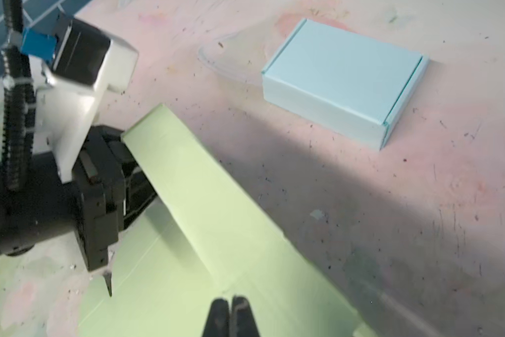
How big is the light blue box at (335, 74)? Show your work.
True size ~ 15.3 cm
Endpoints: (278, 50), (405, 104)
Apparent size = sqrt((405 - 278)**2 + (104 - 50)**2) = 138 px
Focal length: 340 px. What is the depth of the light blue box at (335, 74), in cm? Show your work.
Distance = focal length * true size / apparent size = 340 * 15.3 / 138 = 37.7 cm
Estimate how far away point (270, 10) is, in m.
0.53
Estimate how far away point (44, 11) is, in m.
0.68
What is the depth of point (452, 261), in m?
0.29
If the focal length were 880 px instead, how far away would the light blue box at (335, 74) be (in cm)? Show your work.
Distance = focal length * true size / apparent size = 880 * 15.3 / 138 = 97.6 cm
